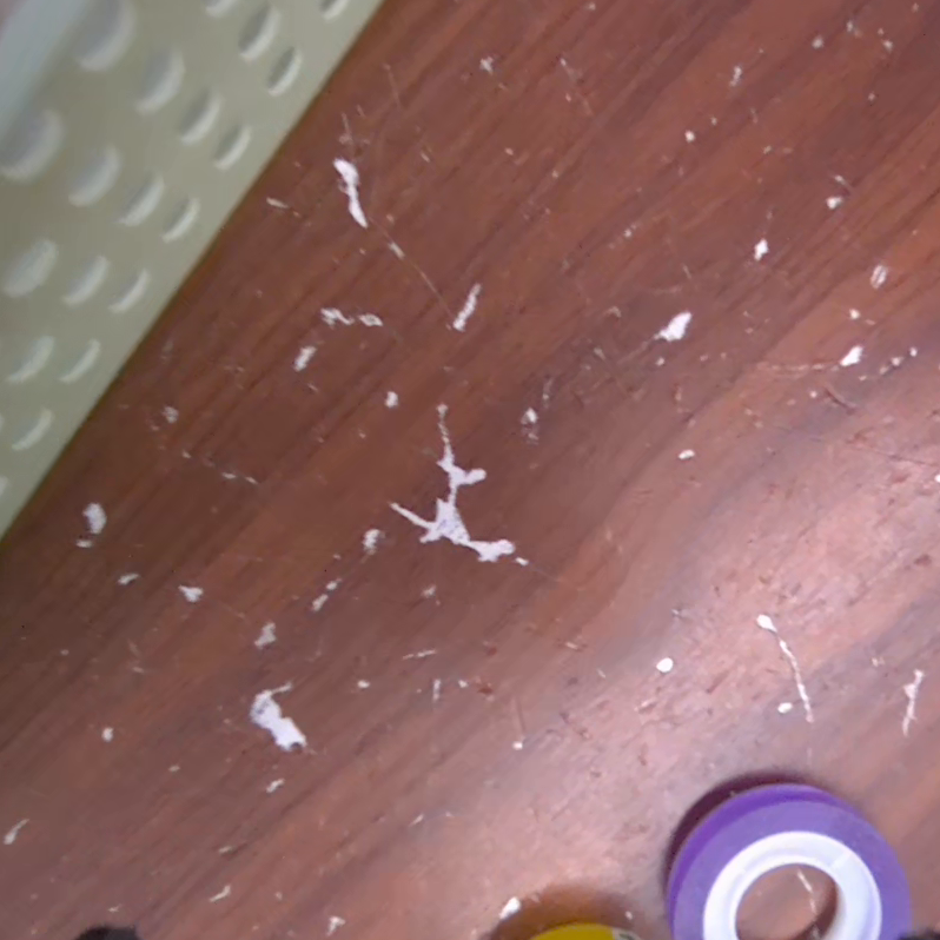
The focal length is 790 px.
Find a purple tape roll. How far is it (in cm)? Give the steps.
Location: (783, 825)
Edges: (672, 936), (905, 882)
Apparent size = √((905 − 672)² + (936 − 882)²) = 239 px
True size ≈ 5.4 cm
Distance = focal length × true size / apparent size = 790 × 5.4 / 239 = 17.8 cm
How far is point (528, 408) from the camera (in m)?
0.169
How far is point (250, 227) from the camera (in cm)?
16.2
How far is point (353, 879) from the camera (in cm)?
18.0
